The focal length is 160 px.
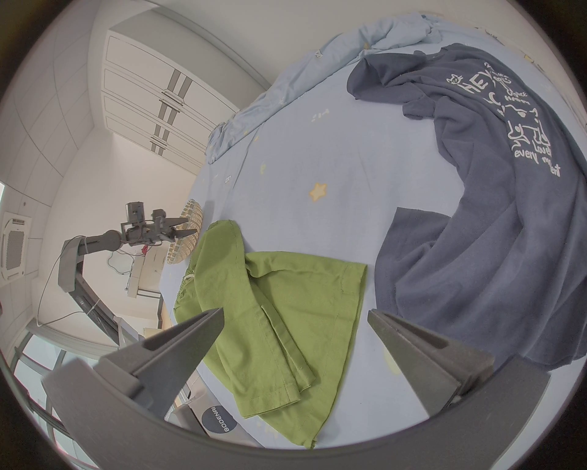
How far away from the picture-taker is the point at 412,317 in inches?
3.97

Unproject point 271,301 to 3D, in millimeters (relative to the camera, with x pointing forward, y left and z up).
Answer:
(226, 31, -98)

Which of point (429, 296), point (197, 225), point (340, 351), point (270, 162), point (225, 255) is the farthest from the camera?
point (197, 225)

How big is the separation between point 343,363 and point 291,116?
0.590 meters

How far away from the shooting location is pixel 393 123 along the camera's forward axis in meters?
0.196

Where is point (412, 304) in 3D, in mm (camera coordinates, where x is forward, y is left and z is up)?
(104, -97, -56)

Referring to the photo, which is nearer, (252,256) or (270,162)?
(252,256)

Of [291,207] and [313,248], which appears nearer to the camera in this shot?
[313,248]

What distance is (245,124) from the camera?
64.9cm

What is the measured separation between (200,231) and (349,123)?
1.910 feet

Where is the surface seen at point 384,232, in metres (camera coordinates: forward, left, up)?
(0.163, -0.102, 0.004)

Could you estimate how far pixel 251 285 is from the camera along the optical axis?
0.790 ft

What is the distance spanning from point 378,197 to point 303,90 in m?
0.543

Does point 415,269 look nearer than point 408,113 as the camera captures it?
Yes

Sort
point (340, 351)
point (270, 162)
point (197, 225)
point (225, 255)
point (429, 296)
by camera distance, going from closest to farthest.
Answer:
point (429, 296), point (340, 351), point (225, 255), point (270, 162), point (197, 225)

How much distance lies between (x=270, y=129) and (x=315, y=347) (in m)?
0.608

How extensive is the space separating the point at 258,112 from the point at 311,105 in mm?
335

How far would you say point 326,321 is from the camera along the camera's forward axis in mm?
166

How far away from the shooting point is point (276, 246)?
0.865 ft

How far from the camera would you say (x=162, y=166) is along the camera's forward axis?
179.9 centimetres

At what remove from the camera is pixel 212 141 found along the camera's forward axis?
96.2 cm

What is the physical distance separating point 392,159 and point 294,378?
1.030 ft

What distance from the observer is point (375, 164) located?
19.7 centimetres
